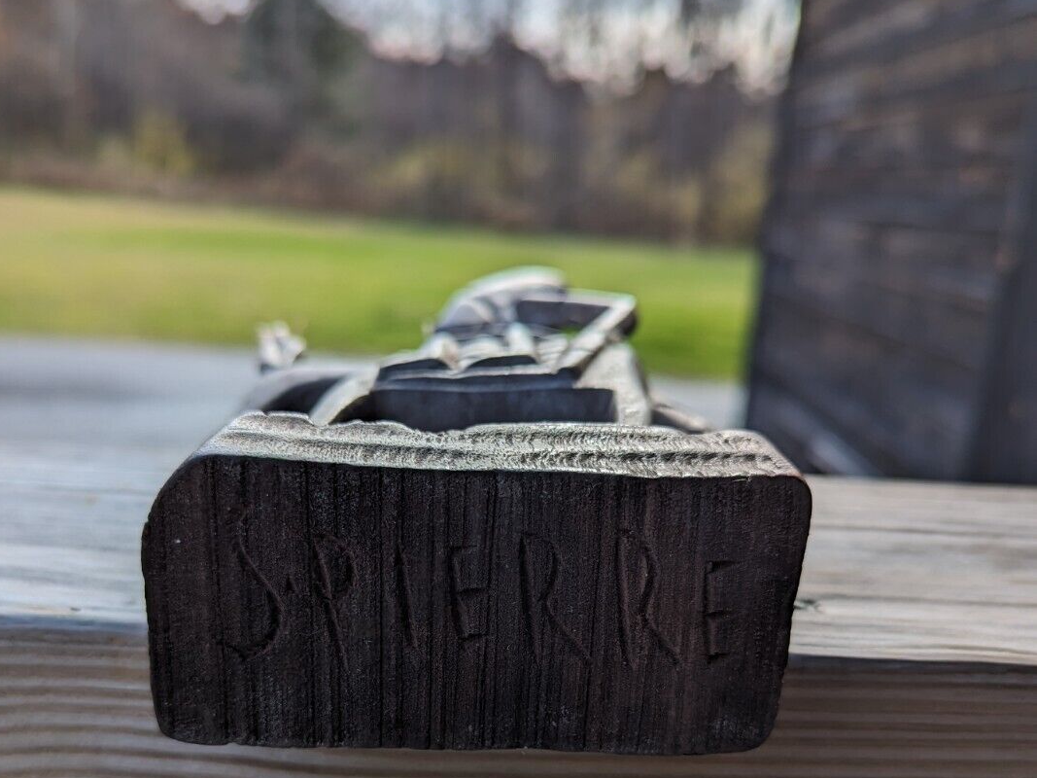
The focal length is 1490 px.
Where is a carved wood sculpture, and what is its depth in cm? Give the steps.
Pixel: (475, 549)
Opposite edges: (144, 563), (807, 531)
Apparent span = sqrt((807 - 144)^2 + (563 - 531)^2) = 664 px
Real span ≈ 10.5 cm
Distance = focal length * real span / apparent span = 1490 * 10.5 / 664 = 23.6 cm
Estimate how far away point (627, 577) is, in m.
0.231
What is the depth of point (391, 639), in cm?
23.5
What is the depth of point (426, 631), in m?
0.235
